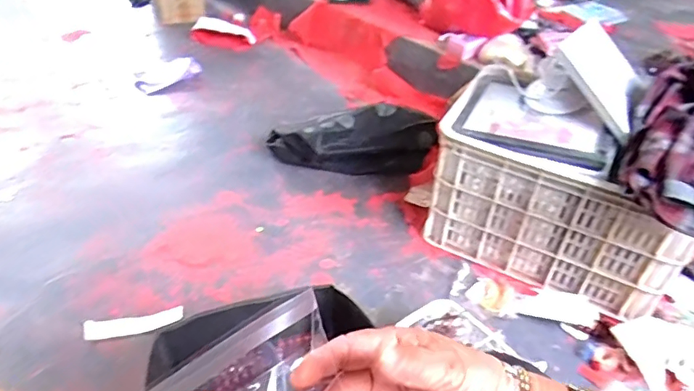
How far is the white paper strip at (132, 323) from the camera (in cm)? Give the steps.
Endpoints: (82, 332), (183, 316)
True span ≈ 19.4 cm
Apparent span = √((183 - 82)² + (332 - 316)²) = 102 px
Focal length ≈ 520 px
Depth = focal length · true span / apparent span = 520 · 19.4 / 102 = 98.9 cm
